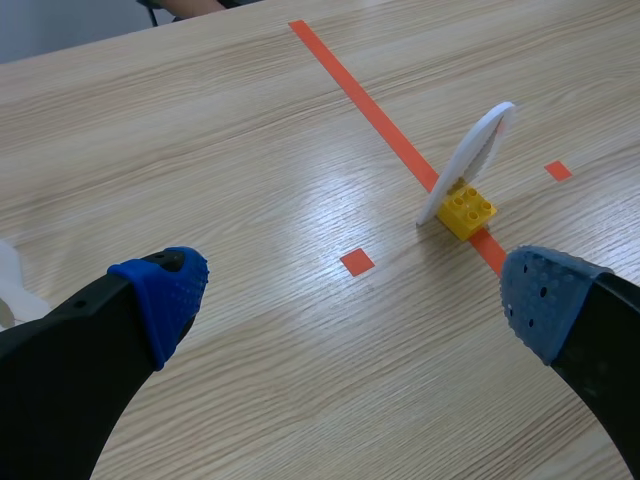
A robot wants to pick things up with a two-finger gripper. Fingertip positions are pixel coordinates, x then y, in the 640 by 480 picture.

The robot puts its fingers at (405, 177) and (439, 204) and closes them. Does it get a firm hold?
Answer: No

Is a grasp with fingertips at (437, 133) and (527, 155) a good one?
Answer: Yes

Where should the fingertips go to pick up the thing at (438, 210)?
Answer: [[459, 132], [493, 161]]

